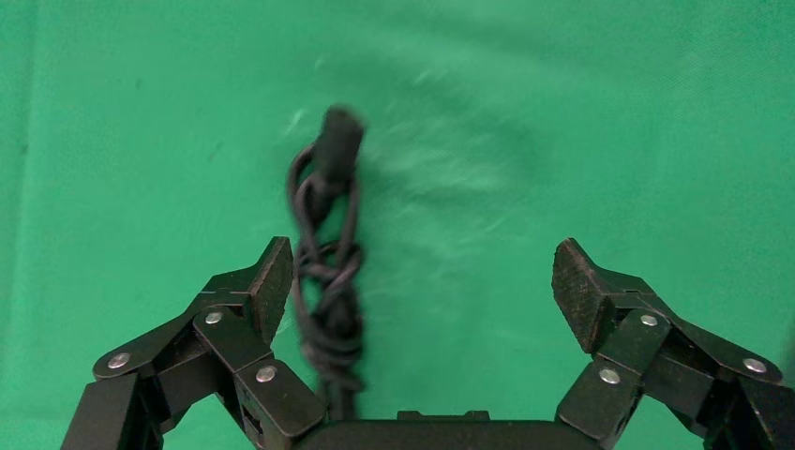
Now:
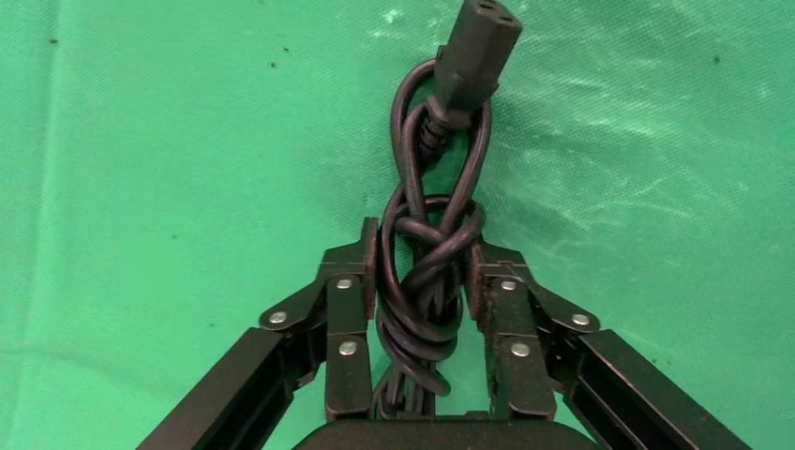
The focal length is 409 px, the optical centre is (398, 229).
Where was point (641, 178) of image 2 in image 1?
[490, 218]
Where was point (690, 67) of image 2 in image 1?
[508, 141]
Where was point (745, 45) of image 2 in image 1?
[540, 124]
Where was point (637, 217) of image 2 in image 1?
[492, 246]
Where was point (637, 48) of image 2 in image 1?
[471, 130]
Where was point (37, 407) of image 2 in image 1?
out of view
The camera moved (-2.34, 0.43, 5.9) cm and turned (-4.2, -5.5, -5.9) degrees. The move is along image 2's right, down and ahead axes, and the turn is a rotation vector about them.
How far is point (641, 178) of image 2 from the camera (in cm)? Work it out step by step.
In image 1: (490, 218)
Lens distortion: small
Corrected for the turn = (490, 218) rotated by (4.2, 5.5, 5.9) degrees = (535, 199)
Disparity in x = 535 - 641 = -106 px
Pixels from centre = 535 - 398 = 137 px
Depth = (focal length * move right - pixels from centre * move ahead) / disparity = (409 * (-2.34) - 137 * 5.9) / (-106) = (-957.06 - 808.3) / (-106) = -1765.36 / (-106) = 16.7 cm
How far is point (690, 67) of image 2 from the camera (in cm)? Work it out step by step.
In image 1: (508, 141)
Lens distortion: small
Corrected for the turn = (508, 141) rotated by (4.2, 5.5, 5.9) degrees = (564, 120)
Disparity in x = 564 - 690 = -126 px
Pixels from centre = 564 - 398 = 166 px
Depth = (focal length * move right - pixels from centre * move ahead) / disparity = (409 * (-2.34) - 166 * 5.9) / (-126) = (-957.06 - 979.4) / (-126) = -1936.46 / (-126) = 15.4 cm
